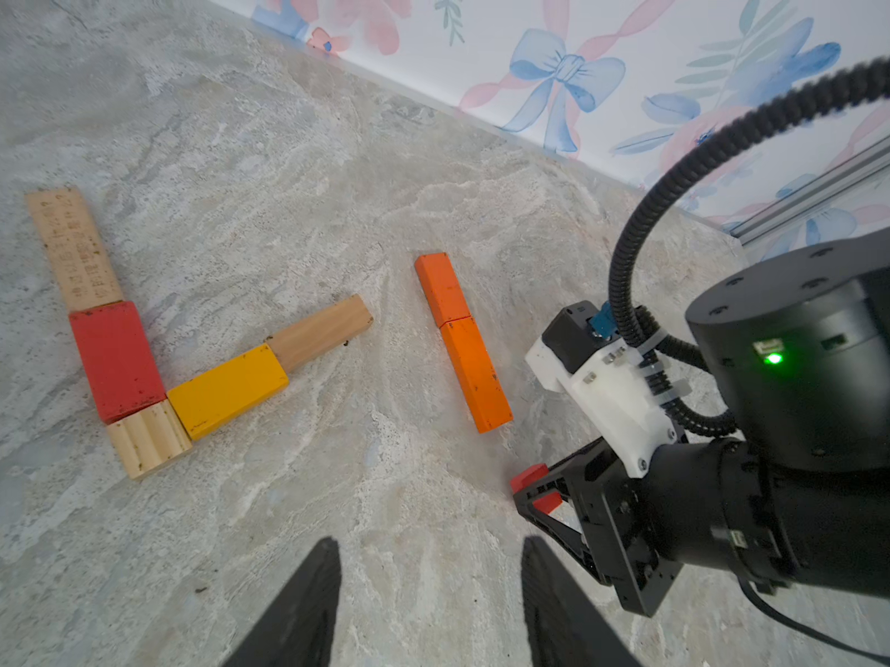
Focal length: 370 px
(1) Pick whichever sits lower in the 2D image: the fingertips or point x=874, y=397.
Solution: The fingertips.
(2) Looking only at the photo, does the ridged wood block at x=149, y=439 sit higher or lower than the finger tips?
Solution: Higher.
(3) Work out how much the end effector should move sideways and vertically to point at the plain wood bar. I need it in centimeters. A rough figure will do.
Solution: 21 cm left / 4 cm up.
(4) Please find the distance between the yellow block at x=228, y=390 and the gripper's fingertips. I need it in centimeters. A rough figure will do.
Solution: ~18 cm.
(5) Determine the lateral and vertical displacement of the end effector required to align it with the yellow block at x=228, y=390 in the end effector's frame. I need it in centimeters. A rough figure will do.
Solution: 12 cm left / 4 cm down.
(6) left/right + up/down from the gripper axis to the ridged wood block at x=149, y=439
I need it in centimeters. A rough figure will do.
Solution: 15 cm left / 5 cm down.
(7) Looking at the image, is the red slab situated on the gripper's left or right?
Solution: Left.
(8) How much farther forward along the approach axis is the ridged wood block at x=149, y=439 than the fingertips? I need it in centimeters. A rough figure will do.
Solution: ~9 cm.
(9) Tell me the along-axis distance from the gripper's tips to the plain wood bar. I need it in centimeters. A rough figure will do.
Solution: ~15 cm.
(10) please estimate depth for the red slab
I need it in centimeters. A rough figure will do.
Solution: ~20 cm.
